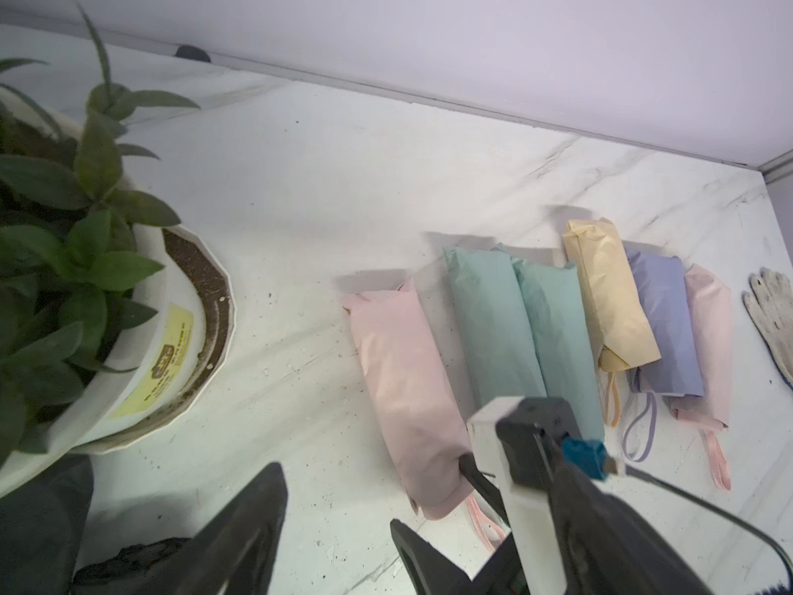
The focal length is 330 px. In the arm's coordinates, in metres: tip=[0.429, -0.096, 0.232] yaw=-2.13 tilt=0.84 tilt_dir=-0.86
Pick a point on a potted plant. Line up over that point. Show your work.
Potted plant: at (67, 283)
Where the gripper would land: (348, 437)
Offset right in the image: about -0.115 m
Offset up in the image: about 0.057 m
Image right, in the arm's axes = (cos(yaw), sin(yaw)) = (cos(-2.13), sin(-2.13)) = (-0.531, -0.848)
Image up, in the arm's axes = (-sin(yaw), cos(yaw)) = (0.848, -0.531)
Move = offset right * image right + offset up * image up = -0.115 * (-0.531, -0.848) + 0.057 * (0.848, -0.531) = (0.109, 0.067) m
Goal = tip + move = (0.429, -0.096) + (0.109, 0.067) = (0.538, -0.029) m
Length of the move = sqrt(0.109^2 + 0.067^2) = 0.128 m
Already lined up (within 0.02 m)? 0.128 >= 0.02, so no
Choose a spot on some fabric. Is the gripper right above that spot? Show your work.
Fabric: at (404, 373)
Where the gripper would land: (348, 437)
Offset right in the image: about 0.036 m
Offset up in the image: about 0.046 m
Image right, in the arm's axes = (cos(yaw), sin(yaw)) = (cos(-2.13), sin(-2.13)) = (-0.531, -0.848)
Image up, in the arm's axes = (-sin(yaw), cos(yaw)) = (0.848, -0.531)
Move = offset right * image right + offset up * image up = 0.036 * (-0.531, -0.848) + 0.046 * (0.848, -0.531) = (0.020, -0.055) m
Goal = tip + move = (0.429, -0.096) + (0.020, -0.055) = (0.449, -0.151) m
Length of the move = sqrt(0.020^2 + (-0.055)^2) = 0.059 m
Lined up (within 0.02 m)? 0.059 >= 0.02, so no
